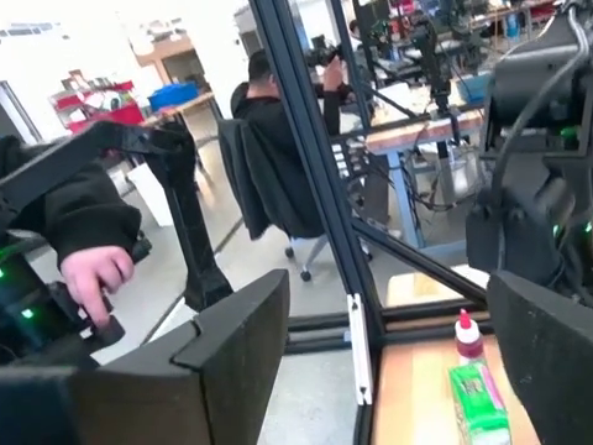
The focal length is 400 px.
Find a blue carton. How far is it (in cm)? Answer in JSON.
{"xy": [174, 94], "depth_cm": 458.0}
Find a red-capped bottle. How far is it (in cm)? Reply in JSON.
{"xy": [468, 333], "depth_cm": 50.1}
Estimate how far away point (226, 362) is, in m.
0.067
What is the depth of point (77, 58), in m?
4.287
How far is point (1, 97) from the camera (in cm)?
386.4
